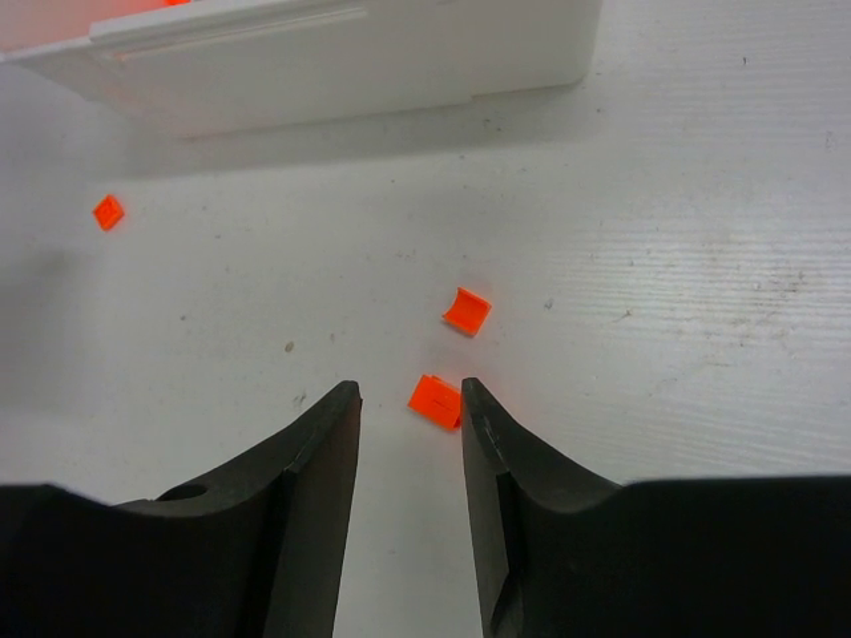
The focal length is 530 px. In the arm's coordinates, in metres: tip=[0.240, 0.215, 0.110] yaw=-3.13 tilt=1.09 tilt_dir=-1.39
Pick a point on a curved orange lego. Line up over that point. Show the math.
Curved orange lego: at (468, 313)
Where the gripper would land: (481, 402)
Gap right in the image ≈ -0.003 m
Gap up in the image ≈ 0.040 m
Image right, in the arm's axes = (cos(yaw), sin(yaw)) = (cos(-3.13), sin(-3.13)) = (-1.000, -0.012)
Image up, in the arm's axes = (-sin(yaw), cos(yaw)) = (0.012, -1.000)
Move = gap right · image right + gap up · image up = -0.003 · (-1.000, -0.012) + 0.040 · (0.012, -1.000) = (0.003, -0.040) m
Target = tip + move = (0.240, 0.215) + (0.003, -0.040) = (0.243, 0.175) m
Distance to move = √(0.003² + (-0.040)²) = 0.040 m
Lined up before moving (within 0.02 m)? 0.040 ≥ 0.02, so no
